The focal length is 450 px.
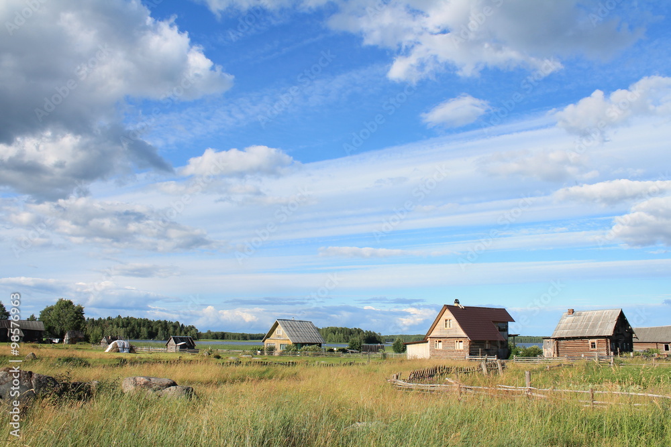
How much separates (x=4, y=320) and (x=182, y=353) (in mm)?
44310

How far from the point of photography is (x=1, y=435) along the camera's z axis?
6.64 metres

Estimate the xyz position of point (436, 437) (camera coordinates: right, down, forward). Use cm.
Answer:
(163, 347, 719)

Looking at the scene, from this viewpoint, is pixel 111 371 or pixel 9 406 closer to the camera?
pixel 9 406

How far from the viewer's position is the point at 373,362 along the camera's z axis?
1291 inches

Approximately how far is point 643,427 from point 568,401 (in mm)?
1725

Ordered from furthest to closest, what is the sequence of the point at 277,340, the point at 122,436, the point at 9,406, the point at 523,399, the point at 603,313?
the point at 277,340
the point at 603,313
the point at 523,399
the point at 9,406
the point at 122,436

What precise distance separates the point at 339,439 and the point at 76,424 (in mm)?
4126

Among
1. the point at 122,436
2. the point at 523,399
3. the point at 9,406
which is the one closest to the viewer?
the point at 122,436

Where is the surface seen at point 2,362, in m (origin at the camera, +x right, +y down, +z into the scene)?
(-16.42, 6.84, 21.94)

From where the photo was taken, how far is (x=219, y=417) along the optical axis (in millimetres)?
7449

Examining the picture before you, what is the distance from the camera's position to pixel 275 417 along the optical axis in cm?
741

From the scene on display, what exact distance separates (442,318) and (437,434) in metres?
41.8

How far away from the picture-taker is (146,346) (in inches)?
2744

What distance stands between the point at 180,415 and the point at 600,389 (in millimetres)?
11427

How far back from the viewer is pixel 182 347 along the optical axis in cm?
6278

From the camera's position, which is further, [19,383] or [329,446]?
[19,383]

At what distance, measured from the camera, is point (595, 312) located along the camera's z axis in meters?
46.7

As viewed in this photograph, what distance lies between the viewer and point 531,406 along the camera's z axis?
9.98 m

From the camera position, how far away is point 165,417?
25.6 feet

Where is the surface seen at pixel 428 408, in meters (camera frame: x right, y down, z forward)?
(1.80, 3.59, 8.64)

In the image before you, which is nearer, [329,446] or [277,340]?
[329,446]

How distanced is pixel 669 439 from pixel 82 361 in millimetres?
25053
